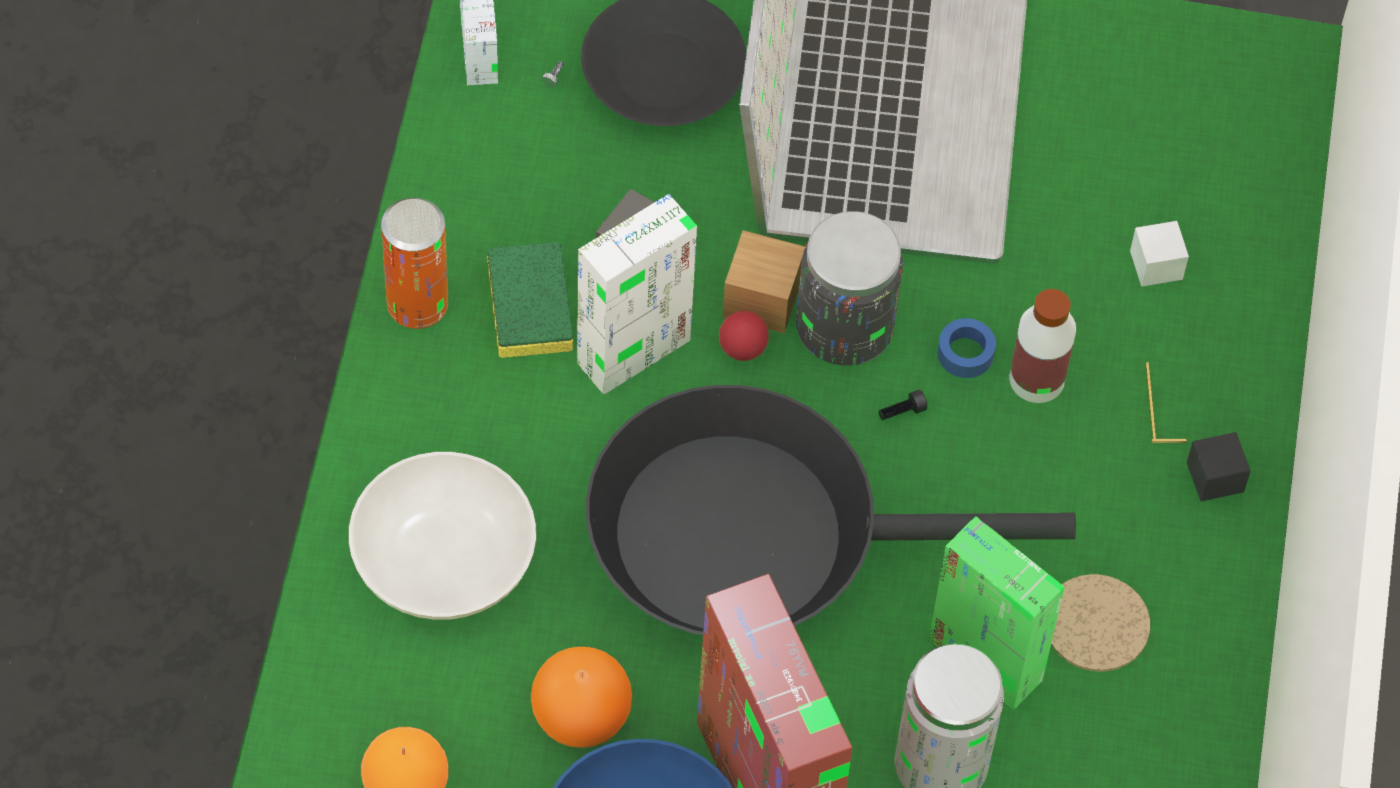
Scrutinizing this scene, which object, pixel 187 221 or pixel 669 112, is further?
pixel 187 221

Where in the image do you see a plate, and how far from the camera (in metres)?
(663, 60), 3.567 metres

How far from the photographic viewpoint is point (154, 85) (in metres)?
4.492

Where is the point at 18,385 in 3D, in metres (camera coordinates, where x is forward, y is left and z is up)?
(4.289, 0.738, 0.009)

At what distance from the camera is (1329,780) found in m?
2.729

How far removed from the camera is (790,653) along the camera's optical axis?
302.1 cm

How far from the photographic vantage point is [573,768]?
3160 millimetres

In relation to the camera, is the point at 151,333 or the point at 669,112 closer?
the point at 669,112

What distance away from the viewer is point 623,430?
3.326 m

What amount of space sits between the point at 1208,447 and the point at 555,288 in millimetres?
575

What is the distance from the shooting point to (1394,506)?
2773 millimetres

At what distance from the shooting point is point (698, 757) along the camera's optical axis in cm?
316.8

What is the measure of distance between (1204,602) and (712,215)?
21.93 inches

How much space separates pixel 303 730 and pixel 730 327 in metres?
0.507

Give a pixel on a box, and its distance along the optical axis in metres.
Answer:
(479,41), 3.495 metres

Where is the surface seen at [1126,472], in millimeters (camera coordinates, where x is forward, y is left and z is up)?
(3372, -363, -67)

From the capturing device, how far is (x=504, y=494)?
3.314 m

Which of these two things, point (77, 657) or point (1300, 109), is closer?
point (1300, 109)

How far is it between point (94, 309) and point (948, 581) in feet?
4.808
